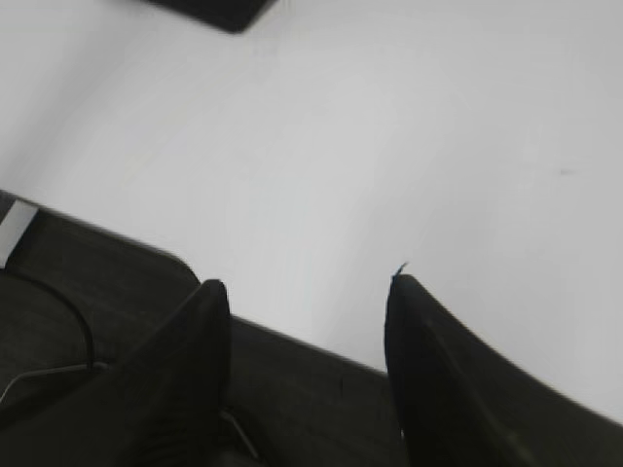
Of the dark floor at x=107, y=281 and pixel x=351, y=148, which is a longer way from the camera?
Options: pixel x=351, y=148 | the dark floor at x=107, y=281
the dark floor at x=107, y=281
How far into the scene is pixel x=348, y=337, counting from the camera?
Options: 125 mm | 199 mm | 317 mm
317 mm
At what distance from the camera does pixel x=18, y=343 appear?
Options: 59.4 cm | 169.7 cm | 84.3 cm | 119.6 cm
119.6 cm
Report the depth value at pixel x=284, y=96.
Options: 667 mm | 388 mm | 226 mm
388 mm
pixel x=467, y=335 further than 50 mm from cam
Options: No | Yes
Yes
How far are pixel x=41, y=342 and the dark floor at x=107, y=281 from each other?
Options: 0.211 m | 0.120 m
0.211 m
